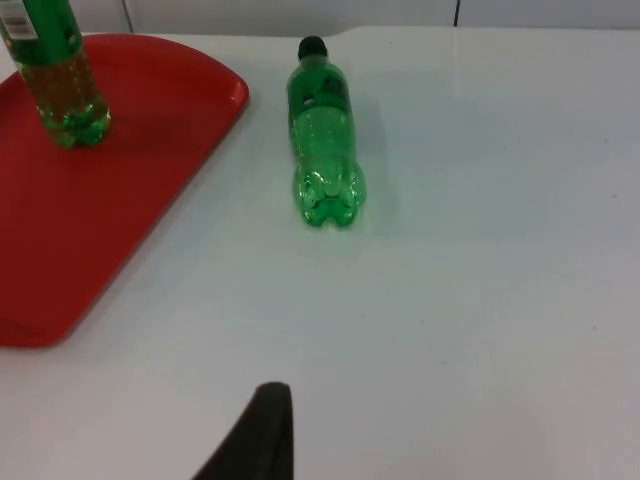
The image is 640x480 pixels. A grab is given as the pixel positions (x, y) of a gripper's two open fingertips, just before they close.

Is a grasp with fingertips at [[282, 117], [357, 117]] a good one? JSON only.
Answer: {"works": true}

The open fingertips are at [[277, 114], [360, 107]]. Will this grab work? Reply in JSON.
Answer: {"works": true}

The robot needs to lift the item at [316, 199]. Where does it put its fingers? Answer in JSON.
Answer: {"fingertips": [[277, 120], [361, 114]]}

